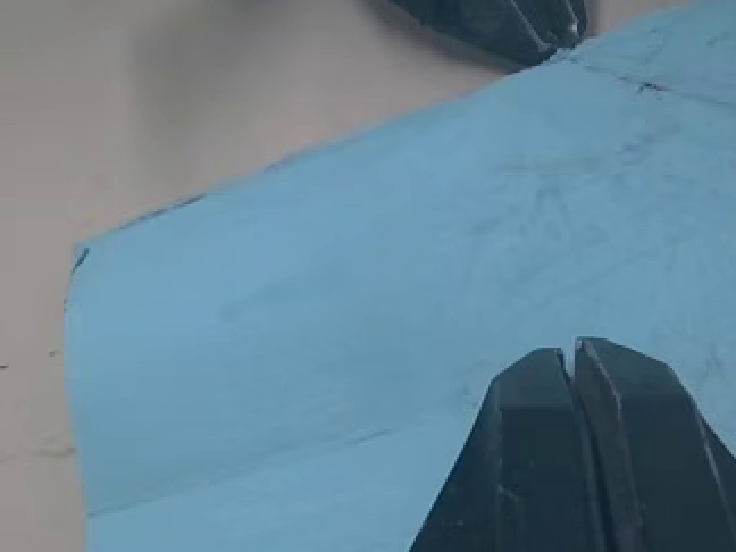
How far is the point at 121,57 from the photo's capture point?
0.190 meters

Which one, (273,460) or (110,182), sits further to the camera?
(110,182)

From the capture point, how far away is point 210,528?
0.366ft

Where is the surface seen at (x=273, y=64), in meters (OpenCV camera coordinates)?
(-0.017, -0.039, 0.168)

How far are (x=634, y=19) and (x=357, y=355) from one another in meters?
0.069

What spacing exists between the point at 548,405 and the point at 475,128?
0.219 ft

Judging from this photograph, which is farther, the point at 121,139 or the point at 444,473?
the point at 121,139

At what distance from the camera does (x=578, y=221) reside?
0.387 feet

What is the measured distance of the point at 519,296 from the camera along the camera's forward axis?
4.52 inches

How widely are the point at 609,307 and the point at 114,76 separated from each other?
120mm

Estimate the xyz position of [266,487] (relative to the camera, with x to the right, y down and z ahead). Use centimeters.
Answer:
(-1.2, 2.6, 11.1)

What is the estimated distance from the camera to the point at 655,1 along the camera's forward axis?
0.446 feet

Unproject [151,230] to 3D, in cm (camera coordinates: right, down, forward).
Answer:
(-3.4, -0.7, 14.8)

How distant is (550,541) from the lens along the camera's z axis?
64mm

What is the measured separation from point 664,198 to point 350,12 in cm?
7.8

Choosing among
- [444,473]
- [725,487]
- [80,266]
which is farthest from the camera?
[80,266]

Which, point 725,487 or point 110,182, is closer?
point 725,487

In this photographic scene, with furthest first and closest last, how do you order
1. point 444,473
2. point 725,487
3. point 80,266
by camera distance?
1. point 80,266
2. point 444,473
3. point 725,487

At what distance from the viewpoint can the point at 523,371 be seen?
84 millimetres

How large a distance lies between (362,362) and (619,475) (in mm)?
54

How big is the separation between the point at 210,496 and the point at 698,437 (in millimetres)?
64

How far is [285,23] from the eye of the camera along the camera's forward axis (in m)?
0.174

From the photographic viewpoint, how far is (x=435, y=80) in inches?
5.80
